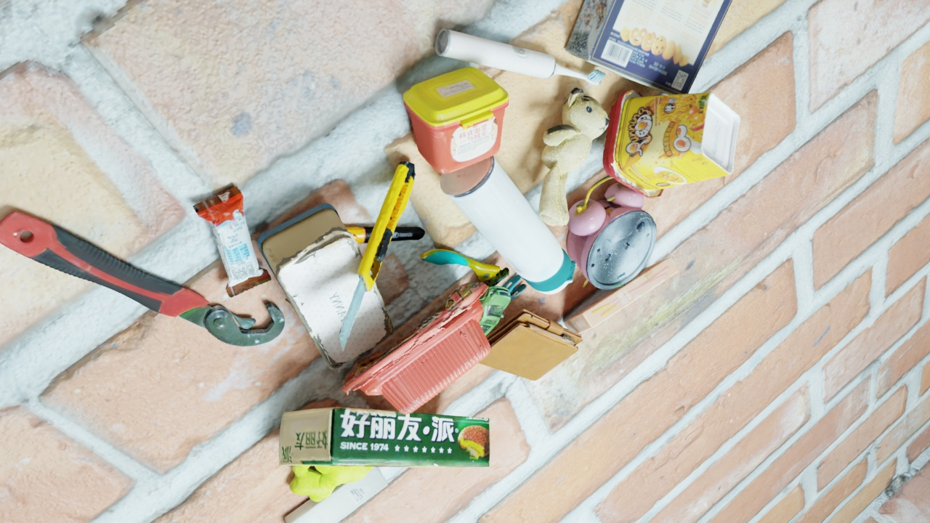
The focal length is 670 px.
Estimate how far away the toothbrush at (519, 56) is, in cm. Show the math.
Edges: (435, 40), (603, 78)
Physical span parallel to the image plane ~ 18.4 cm
Span in pixels = sqrt((603 - 435)**2 + (78 - 40)**2) = 172 px
Distance from the camera = focal length * physical span / span in pixels = 670 * 18.4 / 172 = 71.7 cm
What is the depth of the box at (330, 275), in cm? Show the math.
Edges: (288, 220), (368, 351)
Physical span parallel to the image plane ~ 15.7 cm
Span in pixels = sqrt((368 - 288)**2 + (351 - 220)**2) = 153 px
Distance from the camera = focal length * physical span / span in pixels = 670 * 15.7 / 153 = 68.8 cm
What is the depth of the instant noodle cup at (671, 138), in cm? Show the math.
Edges: (604, 144), (735, 144)
Physical span parallel to the image plane ~ 15.5 cm
Span in pixels = 735 - 604 = 131 px
Distance from the camera = focal length * physical span / span in pixels = 670 * 15.5 / 131 = 79.3 cm
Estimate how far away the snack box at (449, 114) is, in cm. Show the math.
Edges: (411, 130), (508, 96)
Physical span parallel to the image plane ~ 10.4 cm
Span in pixels = sqrt((508 - 411)**2 + (130 - 96)**2) = 103 px
Distance from the camera = focal length * physical span / span in pixels = 670 * 10.4 / 103 = 67.7 cm
